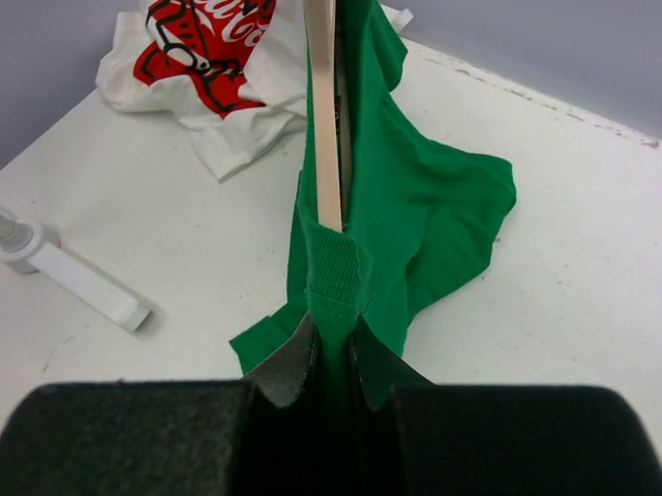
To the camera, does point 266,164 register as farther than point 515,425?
Yes

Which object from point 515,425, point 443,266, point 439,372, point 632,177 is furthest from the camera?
point 632,177

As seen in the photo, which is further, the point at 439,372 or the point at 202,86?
the point at 202,86

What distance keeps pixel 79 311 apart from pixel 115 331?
52 millimetres

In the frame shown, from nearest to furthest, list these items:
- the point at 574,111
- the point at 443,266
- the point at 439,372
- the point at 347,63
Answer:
1. the point at 347,63
2. the point at 439,372
3. the point at 443,266
4. the point at 574,111

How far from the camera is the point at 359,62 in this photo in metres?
0.182

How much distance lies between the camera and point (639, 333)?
0.373 m

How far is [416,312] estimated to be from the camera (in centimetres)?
39.6

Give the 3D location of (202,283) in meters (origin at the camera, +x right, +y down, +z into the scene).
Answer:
(-0.146, 0.031, 0.433)

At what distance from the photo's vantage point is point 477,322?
15.36 inches

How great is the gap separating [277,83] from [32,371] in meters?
0.410

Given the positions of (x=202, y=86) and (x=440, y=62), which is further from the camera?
(x=440, y=62)

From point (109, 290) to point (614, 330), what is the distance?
1.633ft

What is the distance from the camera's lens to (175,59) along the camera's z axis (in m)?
0.511

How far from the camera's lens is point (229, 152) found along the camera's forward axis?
0.487 meters

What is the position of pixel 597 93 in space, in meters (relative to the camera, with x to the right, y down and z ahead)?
(0.313, -0.195, 0.488)

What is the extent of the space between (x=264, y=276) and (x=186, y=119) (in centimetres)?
23.7

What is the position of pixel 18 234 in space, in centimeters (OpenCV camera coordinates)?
(-34.6, -2.2, 43.3)

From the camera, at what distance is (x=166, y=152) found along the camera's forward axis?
20.18 inches

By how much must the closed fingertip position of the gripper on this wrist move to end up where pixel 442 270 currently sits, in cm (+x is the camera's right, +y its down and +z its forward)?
(10.4, -0.2, 25.8)

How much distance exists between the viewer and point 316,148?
0.405ft

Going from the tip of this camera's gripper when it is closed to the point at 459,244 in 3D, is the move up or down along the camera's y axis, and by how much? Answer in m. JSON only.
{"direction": "up", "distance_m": 0.028}

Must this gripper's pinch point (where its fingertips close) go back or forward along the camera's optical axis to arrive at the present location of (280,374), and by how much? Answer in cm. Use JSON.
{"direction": "back", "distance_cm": 6.6}

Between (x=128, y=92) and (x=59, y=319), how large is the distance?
1.002ft

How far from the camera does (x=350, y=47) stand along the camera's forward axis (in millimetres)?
182

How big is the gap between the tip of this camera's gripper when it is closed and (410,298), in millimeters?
260

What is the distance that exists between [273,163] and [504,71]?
322mm
